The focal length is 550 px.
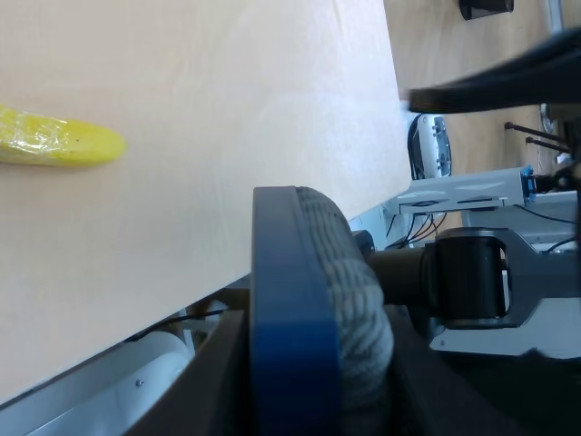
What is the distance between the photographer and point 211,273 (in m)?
0.500

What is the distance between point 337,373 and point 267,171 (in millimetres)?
495

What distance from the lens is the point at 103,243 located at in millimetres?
414

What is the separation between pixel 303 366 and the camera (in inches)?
3.32

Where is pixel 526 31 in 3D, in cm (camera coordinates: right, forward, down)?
(178.1, 426.1, -143.2)

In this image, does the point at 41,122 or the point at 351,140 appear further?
the point at 351,140

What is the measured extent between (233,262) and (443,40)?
274.5 cm

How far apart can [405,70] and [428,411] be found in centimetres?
261.7

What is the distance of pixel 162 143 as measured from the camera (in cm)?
46.6

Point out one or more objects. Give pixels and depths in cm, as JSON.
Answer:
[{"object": "eraser", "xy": [300, 300], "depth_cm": 9.2}, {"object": "yellow banana", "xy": [54, 145], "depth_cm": 36.7}]

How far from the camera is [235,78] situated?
0.544 meters

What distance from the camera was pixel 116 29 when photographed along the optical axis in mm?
438

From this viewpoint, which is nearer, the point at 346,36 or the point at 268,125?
the point at 268,125

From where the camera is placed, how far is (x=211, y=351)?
0.096 meters

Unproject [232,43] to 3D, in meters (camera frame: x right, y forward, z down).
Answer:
(-0.059, 0.544, -0.172)

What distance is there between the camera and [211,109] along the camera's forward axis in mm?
514

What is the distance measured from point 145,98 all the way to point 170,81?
0.109 ft

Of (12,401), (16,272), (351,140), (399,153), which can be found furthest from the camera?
(399,153)
